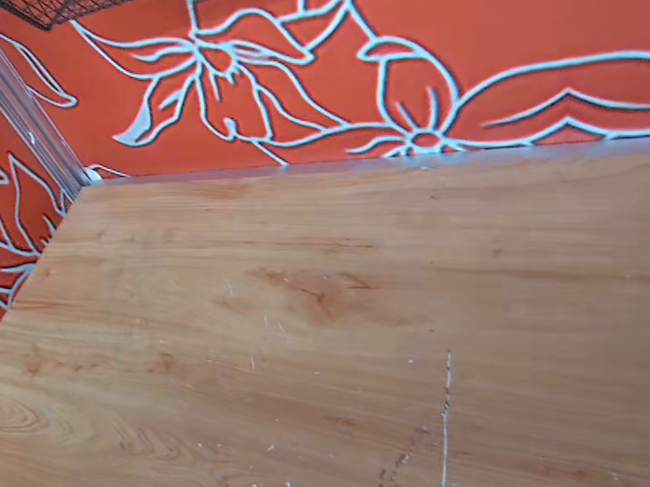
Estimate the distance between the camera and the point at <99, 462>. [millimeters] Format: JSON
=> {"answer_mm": 480}
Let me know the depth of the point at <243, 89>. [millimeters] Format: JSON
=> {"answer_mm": 640}
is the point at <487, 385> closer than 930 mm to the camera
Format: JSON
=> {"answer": true}
